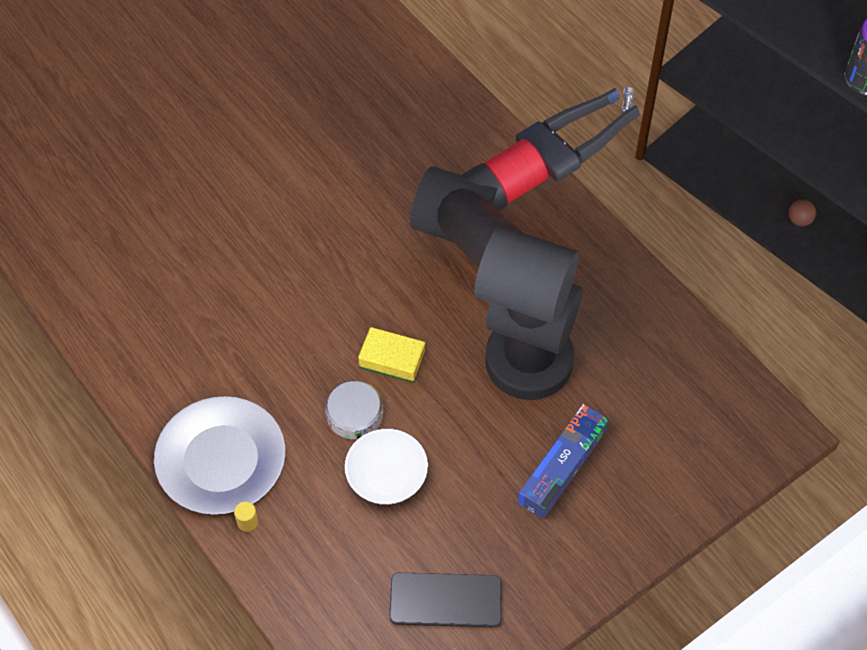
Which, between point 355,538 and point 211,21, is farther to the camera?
point 211,21

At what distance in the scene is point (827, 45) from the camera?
2791mm

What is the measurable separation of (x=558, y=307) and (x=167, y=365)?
2.156 feet

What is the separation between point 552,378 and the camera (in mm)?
2240

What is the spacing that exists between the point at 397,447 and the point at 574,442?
258 mm

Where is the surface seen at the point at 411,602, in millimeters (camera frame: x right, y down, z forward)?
(-31, 384, 2088)

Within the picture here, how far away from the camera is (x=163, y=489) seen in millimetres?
2168

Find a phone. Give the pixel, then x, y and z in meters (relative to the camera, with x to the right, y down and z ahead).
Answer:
(445, 599), at (0.017, 0.381, 2.090)

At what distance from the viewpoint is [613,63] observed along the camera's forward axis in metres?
3.499

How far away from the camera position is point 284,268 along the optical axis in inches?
93.91

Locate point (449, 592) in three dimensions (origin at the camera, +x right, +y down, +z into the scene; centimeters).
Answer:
(2.2, 37.2, 209.5)

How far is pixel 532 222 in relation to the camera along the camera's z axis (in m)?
2.430

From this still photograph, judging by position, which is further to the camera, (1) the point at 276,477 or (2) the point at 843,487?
(2) the point at 843,487

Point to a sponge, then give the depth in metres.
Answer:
(392, 355), 2.264 metres

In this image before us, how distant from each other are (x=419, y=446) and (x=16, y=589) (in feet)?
3.459

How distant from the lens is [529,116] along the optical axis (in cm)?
341.9

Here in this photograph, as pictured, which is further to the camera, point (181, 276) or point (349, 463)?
point (181, 276)

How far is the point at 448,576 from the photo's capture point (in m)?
2.108

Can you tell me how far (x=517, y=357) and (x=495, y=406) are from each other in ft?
0.297
